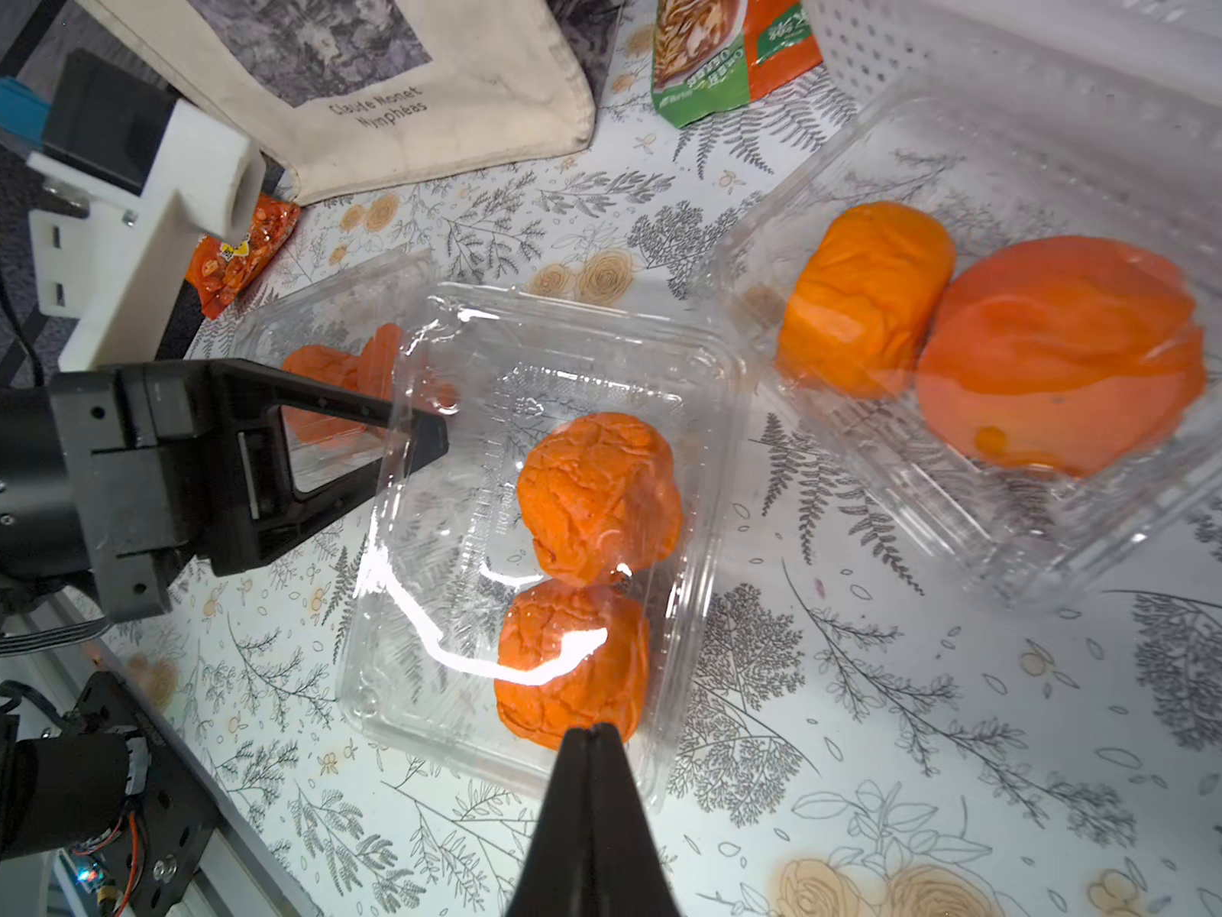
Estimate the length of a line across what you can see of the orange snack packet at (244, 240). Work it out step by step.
Real size ~ 11.4 cm
Opposite edges: (198, 290), (282, 201)
Size in the image = sqrt((282 - 198)**2 + (290 - 201)**2) = 122 px
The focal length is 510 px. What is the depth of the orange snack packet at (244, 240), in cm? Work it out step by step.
Depth = focal length * real size / size in the image = 510 * 11.4 / 122 = 47.7 cm
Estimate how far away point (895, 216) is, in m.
0.203
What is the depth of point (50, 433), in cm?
15.3
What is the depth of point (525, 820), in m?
0.247
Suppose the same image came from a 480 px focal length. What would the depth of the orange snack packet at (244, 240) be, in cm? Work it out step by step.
Depth = focal length * real size / size in the image = 480 * 11.4 / 122 = 44.9 cm
